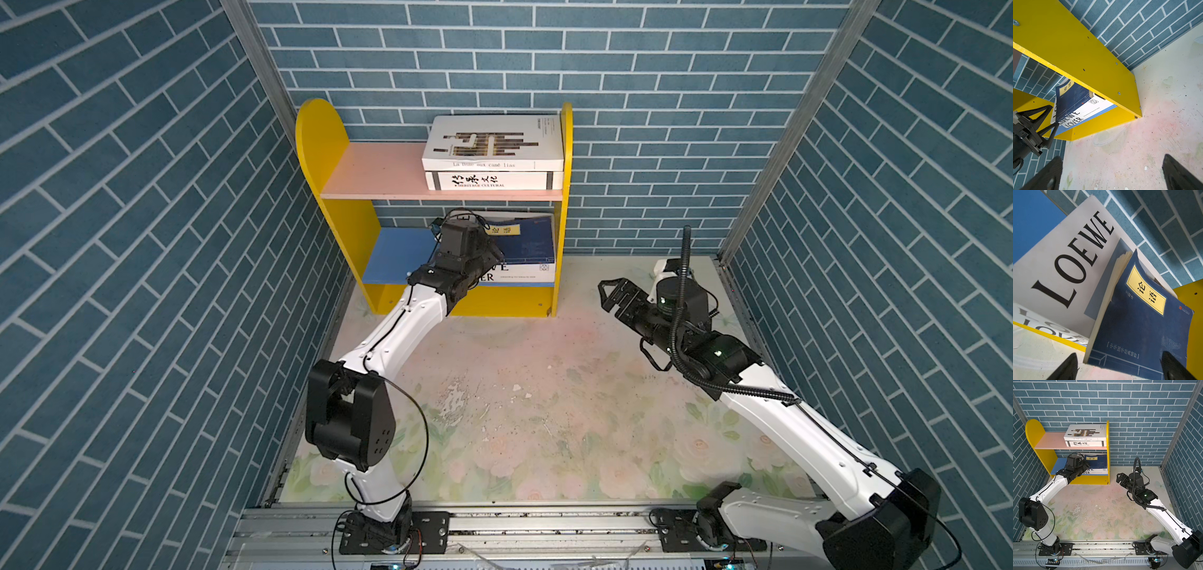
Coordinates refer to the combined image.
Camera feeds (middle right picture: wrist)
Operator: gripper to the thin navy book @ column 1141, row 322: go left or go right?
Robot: Right
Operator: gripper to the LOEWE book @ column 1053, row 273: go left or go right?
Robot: Left
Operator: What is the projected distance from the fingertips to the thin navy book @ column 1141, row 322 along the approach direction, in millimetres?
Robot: Approx. 57mm
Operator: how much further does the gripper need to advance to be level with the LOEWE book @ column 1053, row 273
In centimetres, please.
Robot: Approx. 4.0cm
